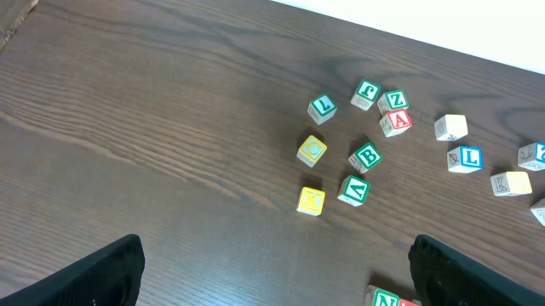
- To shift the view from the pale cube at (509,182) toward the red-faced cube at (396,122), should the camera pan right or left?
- Left
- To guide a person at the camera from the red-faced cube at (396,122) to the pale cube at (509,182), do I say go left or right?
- Right
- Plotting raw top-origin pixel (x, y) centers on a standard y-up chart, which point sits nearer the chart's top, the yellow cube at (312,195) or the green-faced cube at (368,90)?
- The yellow cube
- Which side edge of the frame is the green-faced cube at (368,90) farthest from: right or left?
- Left
